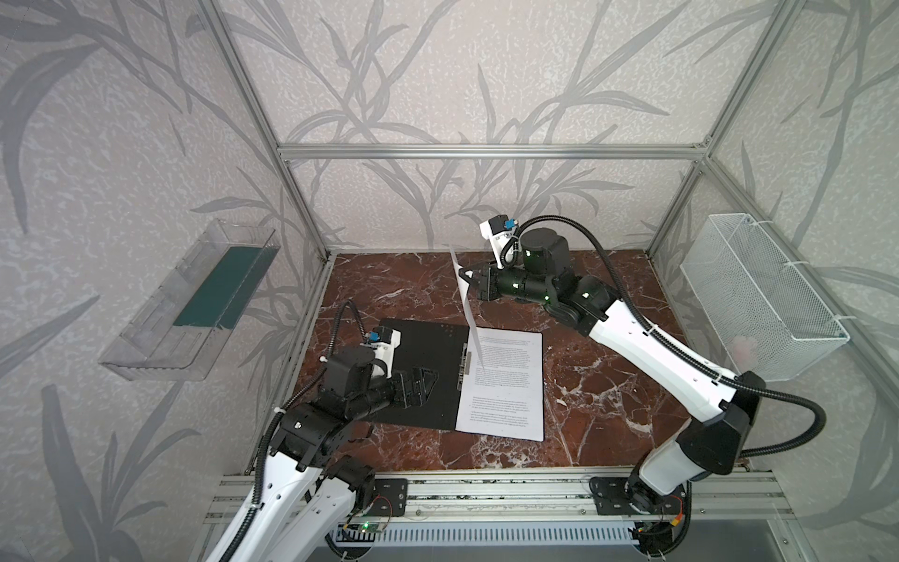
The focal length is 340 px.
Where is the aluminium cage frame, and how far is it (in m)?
(385, 481), 0.768 m
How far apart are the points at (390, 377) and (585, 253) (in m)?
0.88
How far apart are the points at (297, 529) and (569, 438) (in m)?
0.59
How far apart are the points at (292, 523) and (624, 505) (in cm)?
65.1
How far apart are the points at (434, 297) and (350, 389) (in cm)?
60.4
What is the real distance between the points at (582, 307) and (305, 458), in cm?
42.7
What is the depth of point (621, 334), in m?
0.48
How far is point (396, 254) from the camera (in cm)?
124.3
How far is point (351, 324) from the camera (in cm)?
104.9
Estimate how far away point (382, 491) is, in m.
0.75
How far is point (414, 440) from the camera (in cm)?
83.4
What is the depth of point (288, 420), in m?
0.48
